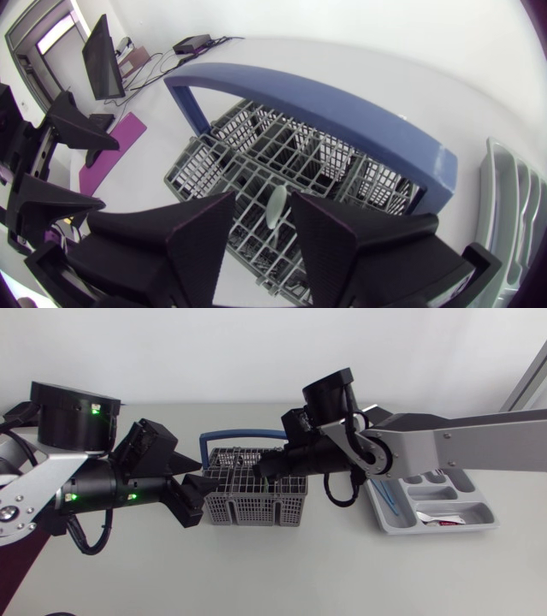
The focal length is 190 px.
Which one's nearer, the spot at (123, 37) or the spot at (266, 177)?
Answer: Looks like the spot at (266, 177).
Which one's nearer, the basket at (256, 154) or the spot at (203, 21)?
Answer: Looks like the basket at (256, 154).
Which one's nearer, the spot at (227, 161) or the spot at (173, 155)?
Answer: Looks like the spot at (227, 161).
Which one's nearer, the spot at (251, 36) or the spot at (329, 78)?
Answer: Looks like the spot at (329, 78).
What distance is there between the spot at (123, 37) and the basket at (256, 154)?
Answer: 2.720 meters or so.
